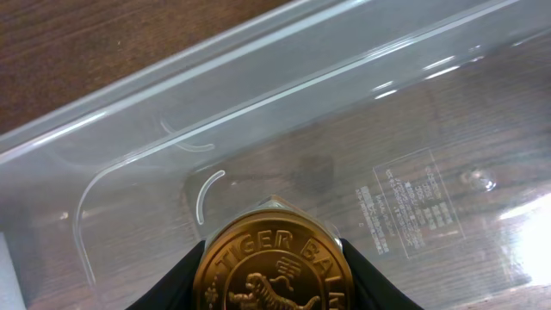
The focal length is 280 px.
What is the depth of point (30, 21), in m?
0.17
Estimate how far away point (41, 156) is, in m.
0.17
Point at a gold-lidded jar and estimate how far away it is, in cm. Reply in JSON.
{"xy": [274, 266], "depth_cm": 7.1}
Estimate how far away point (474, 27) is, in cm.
13.9
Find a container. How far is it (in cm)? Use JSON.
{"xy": [358, 107], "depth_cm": 14.6}
